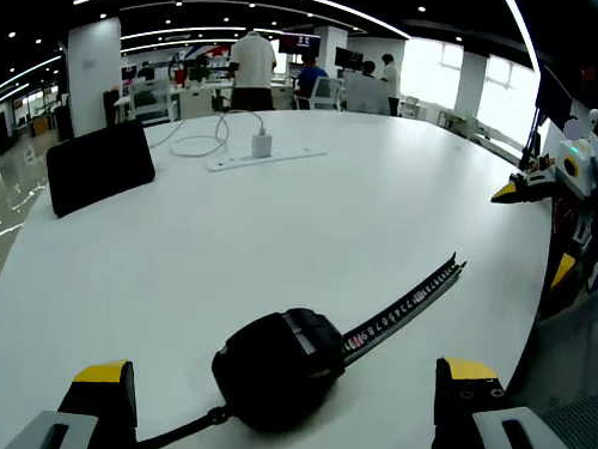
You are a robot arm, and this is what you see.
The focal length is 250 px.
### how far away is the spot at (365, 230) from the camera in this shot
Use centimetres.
about 36.4 centimetres

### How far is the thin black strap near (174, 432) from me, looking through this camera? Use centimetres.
about 12.5 centimetres

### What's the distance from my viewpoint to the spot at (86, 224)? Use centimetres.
about 31.6 centimetres

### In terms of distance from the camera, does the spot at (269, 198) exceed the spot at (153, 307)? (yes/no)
yes

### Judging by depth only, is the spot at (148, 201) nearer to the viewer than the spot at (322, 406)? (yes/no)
no

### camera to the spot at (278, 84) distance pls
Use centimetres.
about 325.9 centimetres

